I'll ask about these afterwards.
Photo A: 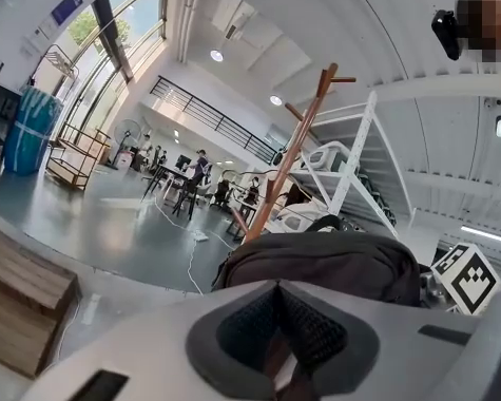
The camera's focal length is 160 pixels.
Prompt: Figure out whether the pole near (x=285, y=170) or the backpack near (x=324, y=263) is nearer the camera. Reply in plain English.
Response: Depth-wise, of the backpack near (x=324, y=263) and the pole near (x=285, y=170), the nearer is the backpack.

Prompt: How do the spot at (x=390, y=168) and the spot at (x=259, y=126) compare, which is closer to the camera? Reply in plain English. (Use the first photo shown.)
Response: Checking the spot at (x=390, y=168) against the spot at (x=259, y=126), the one with less depth is the spot at (x=390, y=168).

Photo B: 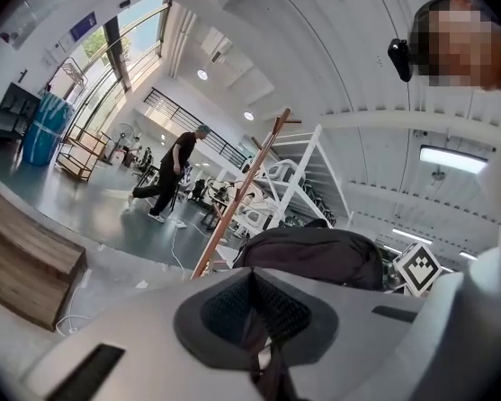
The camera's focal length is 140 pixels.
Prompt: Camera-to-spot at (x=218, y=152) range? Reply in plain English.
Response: The distance from the camera to the spot at (x=218, y=152) comes out to 6.39m.

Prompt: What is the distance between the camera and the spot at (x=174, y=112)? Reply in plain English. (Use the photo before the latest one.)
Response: The spot at (x=174, y=112) appears at a camera distance of 5.45m.

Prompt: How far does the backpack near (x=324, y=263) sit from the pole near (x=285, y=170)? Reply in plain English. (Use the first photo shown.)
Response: From the pole near (x=285, y=170) to the backpack near (x=324, y=263) it is 0.31m.

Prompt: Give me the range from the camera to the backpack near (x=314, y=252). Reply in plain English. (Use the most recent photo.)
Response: The camera is separated from the backpack near (x=314, y=252) by 0.24m.

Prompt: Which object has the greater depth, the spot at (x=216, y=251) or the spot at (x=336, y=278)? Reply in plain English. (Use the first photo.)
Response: Of the spot at (x=216, y=251) and the spot at (x=336, y=278), the one farther from the camera is the spot at (x=216, y=251).

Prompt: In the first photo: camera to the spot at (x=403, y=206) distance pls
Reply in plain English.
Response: The z-distance from the camera to the spot at (x=403, y=206) is 1.39m.

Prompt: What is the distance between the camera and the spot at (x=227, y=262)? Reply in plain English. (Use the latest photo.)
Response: From the lens, the spot at (x=227, y=262) is about 1.08m away.

